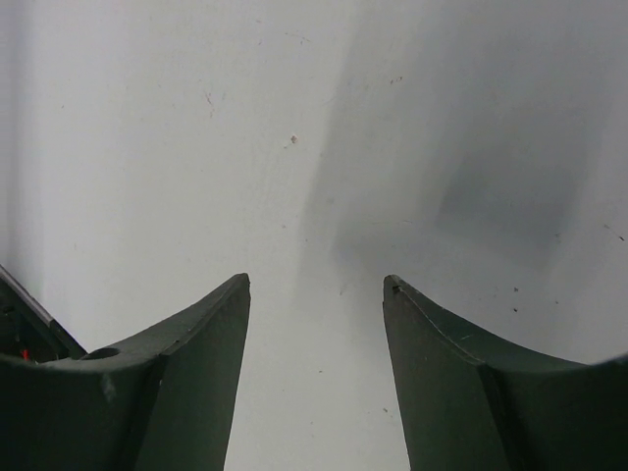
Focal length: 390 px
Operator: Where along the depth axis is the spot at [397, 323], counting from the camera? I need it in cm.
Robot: 12.1
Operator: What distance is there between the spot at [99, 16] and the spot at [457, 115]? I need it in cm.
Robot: 28.9
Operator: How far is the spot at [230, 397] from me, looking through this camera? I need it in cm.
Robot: 11.7
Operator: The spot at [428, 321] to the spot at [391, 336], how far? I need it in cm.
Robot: 4.0
